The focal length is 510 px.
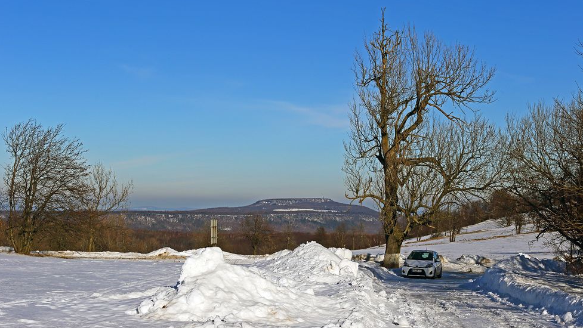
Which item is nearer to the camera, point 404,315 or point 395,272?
point 404,315

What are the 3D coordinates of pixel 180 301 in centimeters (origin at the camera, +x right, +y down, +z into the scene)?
(-222, 275, 1012)

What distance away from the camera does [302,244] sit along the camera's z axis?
23.9 m

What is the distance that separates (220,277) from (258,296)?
972 millimetres

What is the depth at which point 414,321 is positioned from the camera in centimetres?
1181

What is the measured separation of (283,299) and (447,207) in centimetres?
2118

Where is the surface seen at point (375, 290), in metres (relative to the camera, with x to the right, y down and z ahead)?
(2.97, 4.48, 17.98)

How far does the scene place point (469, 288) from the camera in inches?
814

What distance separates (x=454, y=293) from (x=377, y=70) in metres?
16.6

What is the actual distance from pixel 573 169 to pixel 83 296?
17.6 meters

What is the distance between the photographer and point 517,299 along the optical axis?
617 inches

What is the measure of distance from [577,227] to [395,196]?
48.4 feet

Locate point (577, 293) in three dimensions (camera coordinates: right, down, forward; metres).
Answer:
(9.94, 4.48, 17.54)

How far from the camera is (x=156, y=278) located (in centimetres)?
1895

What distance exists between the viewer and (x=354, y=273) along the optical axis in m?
20.1

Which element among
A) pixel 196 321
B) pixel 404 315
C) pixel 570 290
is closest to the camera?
pixel 196 321

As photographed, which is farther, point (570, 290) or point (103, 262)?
point (103, 262)

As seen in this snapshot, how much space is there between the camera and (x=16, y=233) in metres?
33.5

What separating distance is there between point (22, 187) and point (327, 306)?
90.8 feet

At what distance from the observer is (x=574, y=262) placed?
20786 millimetres

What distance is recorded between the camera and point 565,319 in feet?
37.8

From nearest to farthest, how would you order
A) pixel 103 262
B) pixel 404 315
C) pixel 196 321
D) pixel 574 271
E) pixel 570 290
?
pixel 196 321
pixel 404 315
pixel 570 290
pixel 574 271
pixel 103 262
